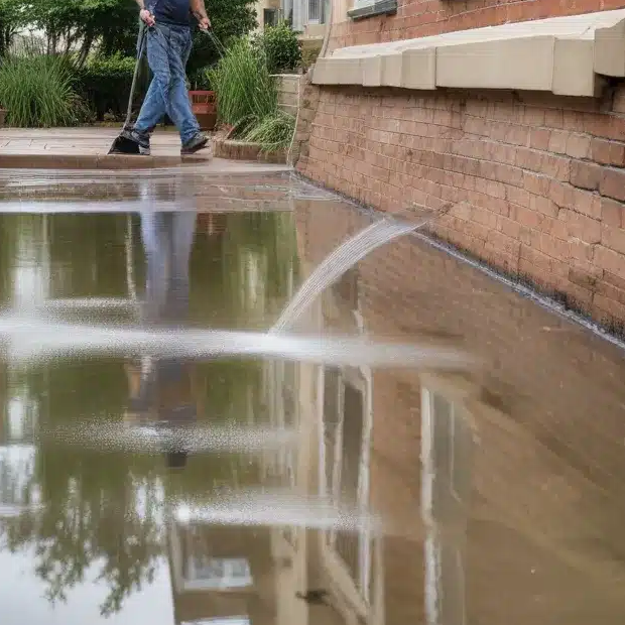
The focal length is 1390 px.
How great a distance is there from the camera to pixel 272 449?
3.41m

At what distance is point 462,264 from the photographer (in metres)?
6.77

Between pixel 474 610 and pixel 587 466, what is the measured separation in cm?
101

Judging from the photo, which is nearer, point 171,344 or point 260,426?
point 260,426

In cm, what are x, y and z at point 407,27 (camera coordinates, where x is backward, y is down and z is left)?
(-950, -194, -65)

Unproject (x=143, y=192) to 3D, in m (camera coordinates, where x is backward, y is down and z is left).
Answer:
(-10.21, -0.89, 1.24)

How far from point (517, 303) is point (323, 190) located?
5.40 meters

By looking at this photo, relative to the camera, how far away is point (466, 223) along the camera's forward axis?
7.07m

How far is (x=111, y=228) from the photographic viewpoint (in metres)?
7.86

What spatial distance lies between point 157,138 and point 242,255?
34.6 feet

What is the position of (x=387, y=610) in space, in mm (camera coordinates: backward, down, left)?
(-2404, 512, -129)

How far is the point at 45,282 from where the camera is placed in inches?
232

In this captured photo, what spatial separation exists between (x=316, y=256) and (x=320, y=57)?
5116 mm

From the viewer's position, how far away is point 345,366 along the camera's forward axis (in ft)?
14.3

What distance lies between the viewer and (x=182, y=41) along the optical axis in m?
12.7

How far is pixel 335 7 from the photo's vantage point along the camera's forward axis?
40.7ft

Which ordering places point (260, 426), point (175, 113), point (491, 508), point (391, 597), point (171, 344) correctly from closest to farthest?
point (391, 597) < point (491, 508) < point (260, 426) < point (171, 344) < point (175, 113)

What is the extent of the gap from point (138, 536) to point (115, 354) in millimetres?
1752

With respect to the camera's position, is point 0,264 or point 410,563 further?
point 0,264

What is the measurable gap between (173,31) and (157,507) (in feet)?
33.1

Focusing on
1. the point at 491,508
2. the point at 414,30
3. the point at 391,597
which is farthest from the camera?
the point at 414,30

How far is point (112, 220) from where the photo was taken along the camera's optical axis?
827cm

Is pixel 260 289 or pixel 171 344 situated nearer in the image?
pixel 171 344
